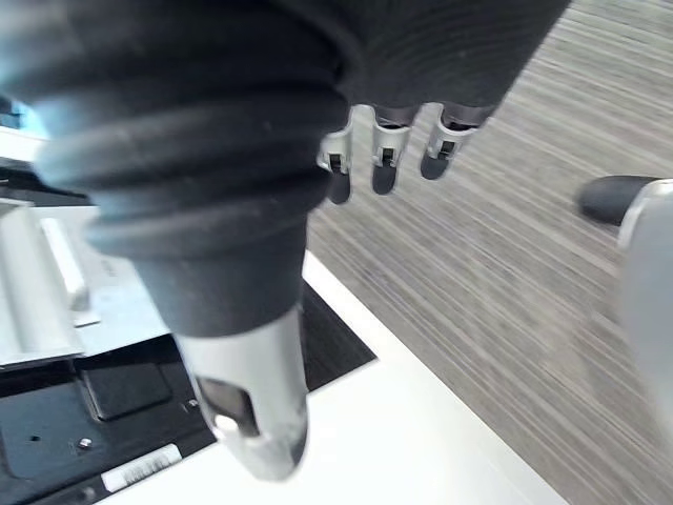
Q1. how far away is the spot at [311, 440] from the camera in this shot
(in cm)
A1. approx. 37.6 centimetres

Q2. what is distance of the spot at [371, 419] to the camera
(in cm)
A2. approx. 45.8 centimetres

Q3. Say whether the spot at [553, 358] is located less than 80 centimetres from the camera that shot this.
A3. yes

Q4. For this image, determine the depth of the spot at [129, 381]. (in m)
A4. approx. 0.321 metres

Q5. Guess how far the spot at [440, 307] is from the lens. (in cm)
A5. approx. 62.4 centimetres

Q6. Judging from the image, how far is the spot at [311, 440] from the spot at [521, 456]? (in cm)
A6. approx. 40.8 centimetres

